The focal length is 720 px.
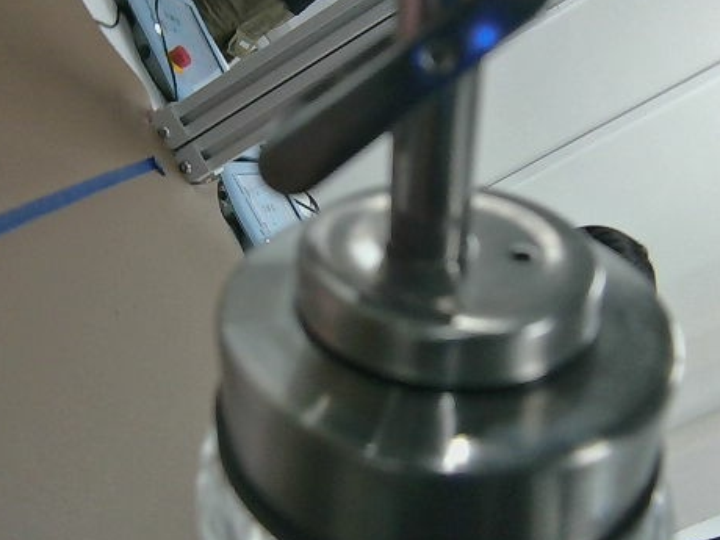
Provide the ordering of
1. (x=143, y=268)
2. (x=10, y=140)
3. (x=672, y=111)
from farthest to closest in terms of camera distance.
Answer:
(x=672, y=111) → (x=143, y=268) → (x=10, y=140)

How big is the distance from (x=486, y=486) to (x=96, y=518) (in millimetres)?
270

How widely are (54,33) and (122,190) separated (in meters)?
0.131

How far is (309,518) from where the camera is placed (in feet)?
0.416

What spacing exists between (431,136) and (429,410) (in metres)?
0.048

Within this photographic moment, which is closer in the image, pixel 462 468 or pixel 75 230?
pixel 462 468

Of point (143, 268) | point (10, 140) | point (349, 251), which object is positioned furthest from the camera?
point (143, 268)

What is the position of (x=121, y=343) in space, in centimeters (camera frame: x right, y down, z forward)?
(-13.7, 4.2, 41.4)

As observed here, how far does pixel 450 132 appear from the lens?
12.8 cm

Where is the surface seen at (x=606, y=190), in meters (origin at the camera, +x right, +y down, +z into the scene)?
(0.824, -0.268, 2.442)

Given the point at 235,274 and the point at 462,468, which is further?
the point at 235,274

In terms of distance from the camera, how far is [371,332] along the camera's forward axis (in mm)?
127

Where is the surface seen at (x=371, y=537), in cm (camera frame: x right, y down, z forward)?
(0.2, 4.4, 12.2)

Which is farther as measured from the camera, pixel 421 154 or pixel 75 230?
pixel 75 230

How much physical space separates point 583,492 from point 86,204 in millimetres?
393

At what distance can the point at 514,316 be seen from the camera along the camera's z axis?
126 millimetres

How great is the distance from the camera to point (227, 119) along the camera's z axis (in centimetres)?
57.0

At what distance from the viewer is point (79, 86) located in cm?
50.9

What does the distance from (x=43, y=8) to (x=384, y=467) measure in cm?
51.3

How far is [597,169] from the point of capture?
2429 mm

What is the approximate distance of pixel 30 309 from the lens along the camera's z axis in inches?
14.07

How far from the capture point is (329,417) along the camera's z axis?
4.86 inches

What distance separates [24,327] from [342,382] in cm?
27.2
